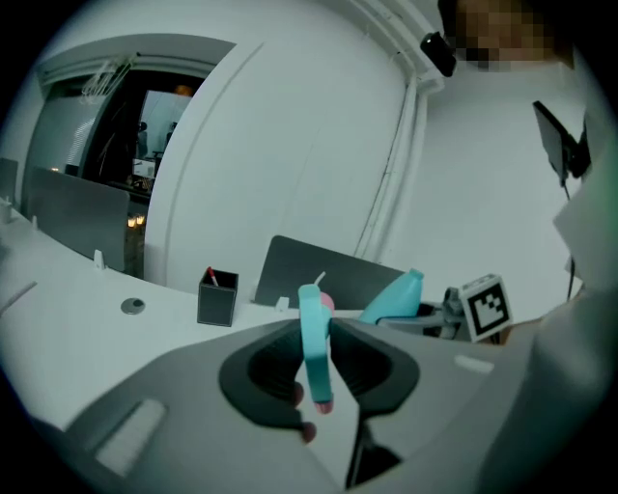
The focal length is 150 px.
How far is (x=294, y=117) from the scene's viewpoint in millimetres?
523

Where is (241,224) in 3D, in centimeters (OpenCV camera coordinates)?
(-28.8, -9.1, 56.7)

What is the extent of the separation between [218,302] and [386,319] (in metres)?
0.332

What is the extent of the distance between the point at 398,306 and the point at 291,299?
0.358 m

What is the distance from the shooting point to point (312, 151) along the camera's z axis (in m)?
0.609

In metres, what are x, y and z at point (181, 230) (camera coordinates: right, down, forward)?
(-0.510, -0.063, 0.458)

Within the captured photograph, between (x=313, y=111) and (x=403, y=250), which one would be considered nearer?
(x=313, y=111)

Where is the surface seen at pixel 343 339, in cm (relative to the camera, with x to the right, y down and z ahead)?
(2.1, 6.3, 8.8)

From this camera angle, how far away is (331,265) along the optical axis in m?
0.493

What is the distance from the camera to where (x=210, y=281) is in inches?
13.15

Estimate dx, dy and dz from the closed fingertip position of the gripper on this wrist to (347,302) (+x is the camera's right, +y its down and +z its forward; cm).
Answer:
(14.2, 18.5, 47.2)

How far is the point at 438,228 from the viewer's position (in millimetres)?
709

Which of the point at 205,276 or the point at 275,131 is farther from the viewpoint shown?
the point at 275,131

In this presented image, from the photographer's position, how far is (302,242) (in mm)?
427

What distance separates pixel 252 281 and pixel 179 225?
398mm

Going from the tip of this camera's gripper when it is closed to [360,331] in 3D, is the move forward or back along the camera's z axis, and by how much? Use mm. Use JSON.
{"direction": "back", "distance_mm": 28}

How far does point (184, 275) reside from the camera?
1.650 feet

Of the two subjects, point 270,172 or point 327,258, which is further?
point 270,172

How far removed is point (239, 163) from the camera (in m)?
0.495

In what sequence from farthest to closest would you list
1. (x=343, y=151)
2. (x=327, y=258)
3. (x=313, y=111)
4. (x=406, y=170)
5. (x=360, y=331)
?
(x=406, y=170)
(x=343, y=151)
(x=313, y=111)
(x=327, y=258)
(x=360, y=331)

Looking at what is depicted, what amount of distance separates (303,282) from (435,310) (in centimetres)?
36.7

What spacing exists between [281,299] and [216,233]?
372 mm

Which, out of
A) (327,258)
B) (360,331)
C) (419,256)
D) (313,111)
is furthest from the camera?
(419,256)

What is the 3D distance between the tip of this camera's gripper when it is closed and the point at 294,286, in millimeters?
363

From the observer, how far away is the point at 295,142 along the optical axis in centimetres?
56.4

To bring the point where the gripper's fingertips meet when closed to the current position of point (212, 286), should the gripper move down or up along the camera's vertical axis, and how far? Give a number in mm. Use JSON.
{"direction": "down", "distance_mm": 33}

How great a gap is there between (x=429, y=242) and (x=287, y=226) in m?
0.827
